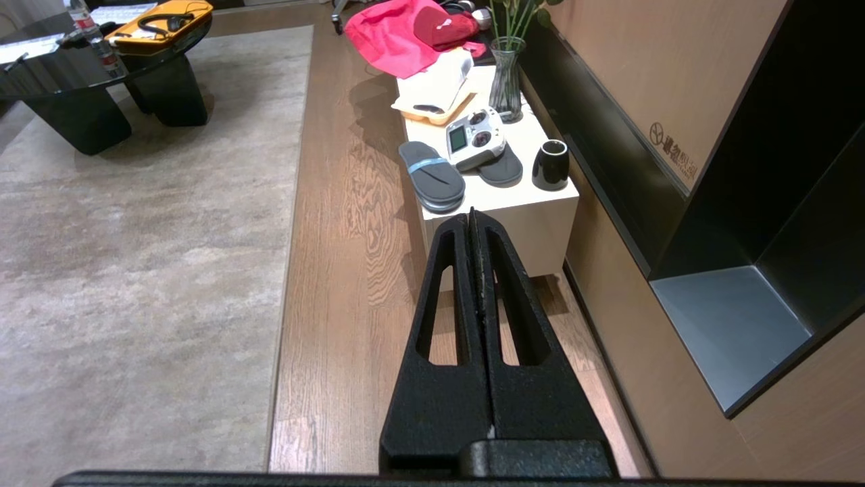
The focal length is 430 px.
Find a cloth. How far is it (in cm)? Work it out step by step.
Position in the image: (446, 29)
Edges: (414, 24), (473, 35)
Span in pixels = sqrt((473 - 414)^2 + (35 - 24)^2) = 60 px
Actual span: about 22.4 cm
Distance = focal length * actual span / span in pixels = 430 * 22.4 / 60 = 160.5 cm
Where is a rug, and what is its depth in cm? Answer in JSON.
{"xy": [145, 227], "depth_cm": 165.6}
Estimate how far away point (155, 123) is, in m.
2.159
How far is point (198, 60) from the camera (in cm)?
261.7
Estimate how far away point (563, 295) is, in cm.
132.8
